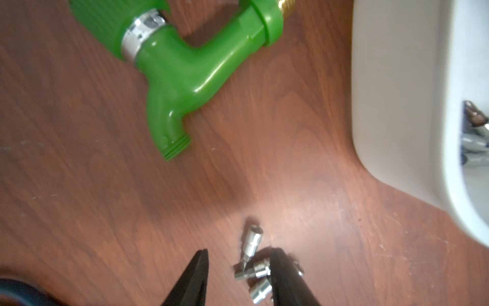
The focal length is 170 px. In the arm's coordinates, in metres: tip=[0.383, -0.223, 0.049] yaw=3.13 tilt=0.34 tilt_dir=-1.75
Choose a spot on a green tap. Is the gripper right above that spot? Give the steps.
Green tap: at (186, 72)
Going straight down, the gripper lands at: (238, 221)
Gap right in the image ≈ -0.029 m
Gap up in the image ≈ 0.092 m
Image right, in the arm's axes = (cos(yaw), sin(yaw)) = (cos(3.13), sin(3.13)) = (-1.000, 0.012)
Image up, in the arm's axes = (-sin(yaw), cos(yaw)) = (-0.012, -1.000)
Move = gap right × image right + gap up × image up = -0.029 × (-1.000, 0.012) + 0.092 × (-0.012, -1.000) = (0.028, -0.092) m
Target = tip + move = (0.383, -0.223) + (0.028, -0.092) = (0.411, -0.315) m
Distance to move = √(0.028² + (-0.092)²) = 0.096 m
Lined up (within 0.02 m)? 0.096 ≥ 0.02, so no
